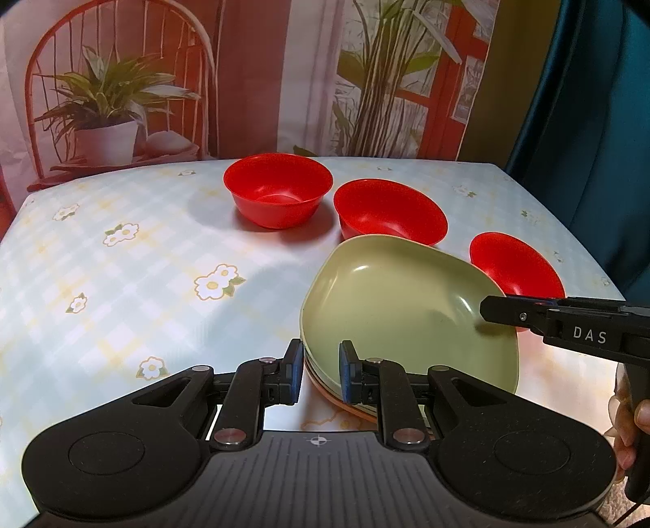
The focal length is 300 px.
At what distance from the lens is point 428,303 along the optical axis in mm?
218

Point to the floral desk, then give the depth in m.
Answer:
(122,276), 0.254 m

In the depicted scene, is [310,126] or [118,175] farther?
[310,126]

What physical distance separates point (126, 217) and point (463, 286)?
369mm

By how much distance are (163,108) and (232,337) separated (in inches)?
17.26

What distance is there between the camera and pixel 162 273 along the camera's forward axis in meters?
0.26

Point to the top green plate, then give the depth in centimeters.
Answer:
(406, 309), 21.3 centimeters

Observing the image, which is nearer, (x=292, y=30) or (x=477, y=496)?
(x=477, y=496)

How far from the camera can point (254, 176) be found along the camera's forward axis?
1.125 ft

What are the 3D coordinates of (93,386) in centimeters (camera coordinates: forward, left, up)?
(17.6, 17.4, -8.7)

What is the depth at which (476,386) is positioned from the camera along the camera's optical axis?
3.09 inches

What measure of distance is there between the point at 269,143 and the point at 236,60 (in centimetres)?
17.5

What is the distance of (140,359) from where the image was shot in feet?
0.66

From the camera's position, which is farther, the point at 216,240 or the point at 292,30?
the point at 292,30

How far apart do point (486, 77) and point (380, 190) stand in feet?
1.45

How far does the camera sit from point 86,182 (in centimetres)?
37.0

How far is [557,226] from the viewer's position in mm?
436

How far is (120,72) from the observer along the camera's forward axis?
1.129 ft

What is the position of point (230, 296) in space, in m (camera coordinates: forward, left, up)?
(0.256, 0.076, -0.019)
